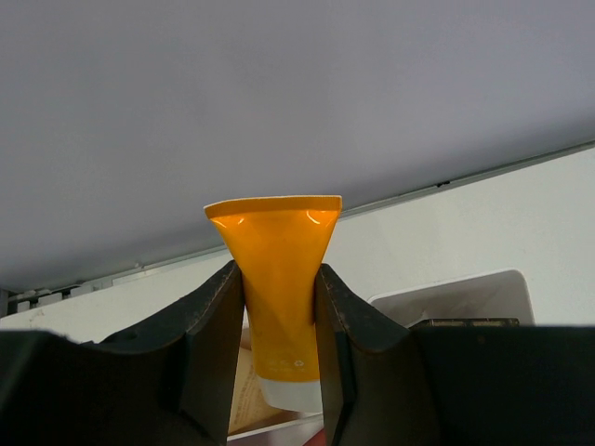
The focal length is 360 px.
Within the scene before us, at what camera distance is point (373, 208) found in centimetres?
39.7

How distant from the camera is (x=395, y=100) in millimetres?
292

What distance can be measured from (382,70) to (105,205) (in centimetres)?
23.9

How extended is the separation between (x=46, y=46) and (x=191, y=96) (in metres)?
0.08

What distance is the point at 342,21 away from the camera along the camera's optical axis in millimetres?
218

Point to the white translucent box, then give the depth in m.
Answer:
(465, 290), 0.207 m

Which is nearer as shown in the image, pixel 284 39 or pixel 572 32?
pixel 284 39

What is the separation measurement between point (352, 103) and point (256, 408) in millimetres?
221

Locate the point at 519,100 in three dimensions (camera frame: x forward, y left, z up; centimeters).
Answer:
(34.4, -21.6, 12.3)

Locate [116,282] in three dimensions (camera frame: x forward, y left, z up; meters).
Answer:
(0.347, 0.170, -0.052)

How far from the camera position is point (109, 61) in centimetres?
19.5

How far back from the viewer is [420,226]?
36.7 centimetres

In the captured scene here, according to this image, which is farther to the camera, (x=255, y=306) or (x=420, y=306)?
(x=420, y=306)

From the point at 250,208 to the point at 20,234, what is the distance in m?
0.27

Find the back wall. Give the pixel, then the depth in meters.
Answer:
(279, 94), 0.251 meters

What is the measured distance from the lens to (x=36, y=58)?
7.21 inches

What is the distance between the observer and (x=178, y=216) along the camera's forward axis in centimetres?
33.6

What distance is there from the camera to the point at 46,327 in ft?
1.03

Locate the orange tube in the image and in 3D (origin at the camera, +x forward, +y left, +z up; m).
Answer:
(276, 231), at (0.119, 0.006, -0.001)

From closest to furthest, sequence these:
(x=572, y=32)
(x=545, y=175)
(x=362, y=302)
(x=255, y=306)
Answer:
1. (x=362, y=302)
2. (x=255, y=306)
3. (x=572, y=32)
4. (x=545, y=175)
